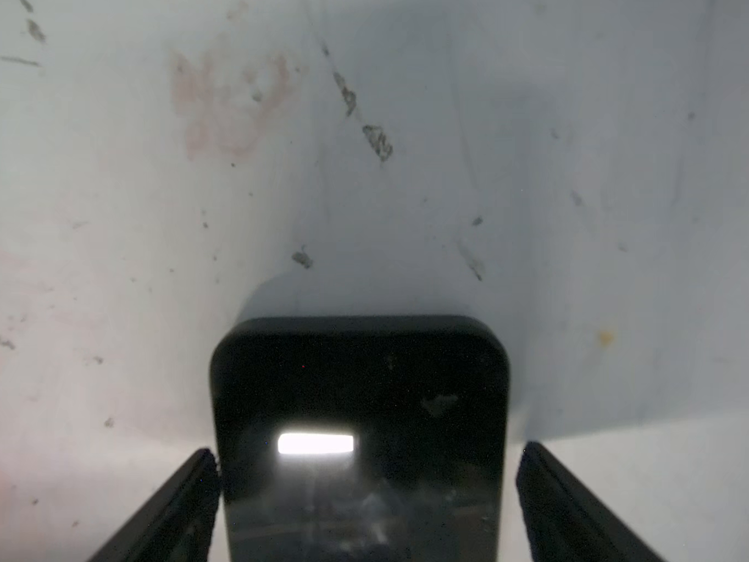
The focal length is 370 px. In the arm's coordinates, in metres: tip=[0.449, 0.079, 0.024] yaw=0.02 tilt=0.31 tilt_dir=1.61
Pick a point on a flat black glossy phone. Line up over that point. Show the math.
Flat black glossy phone: pixel (361, 381)
Where the gripper would land: (361, 461)
Gap right in the picture ≈ -0.001 m
Gap up in the picture ≈ 0.021 m
Picture right, in the arm's axes = (cos(yaw), sin(yaw)) = (cos(0.02), sin(0.02)) = (1.000, 0.020)
Picture up, in the arm's axes = (-sin(yaw), cos(yaw)) = (-0.020, 1.000)
Move = gap right × picture right + gap up × picture up = -0.001 × (1.000, 0.020) + 0.021 × (-0.020, 1.000) = (-0.001, 0.021) m
New position = tip + move = (0.449, 0.079) + (-0.001, 0.021) = (0.448, 0.100) m
Distance to move = √((-0.001)² + 0.021²) = 0.021 m
Already lined up (within 0.02 m)? 0.021 ≥ 0.02, so no
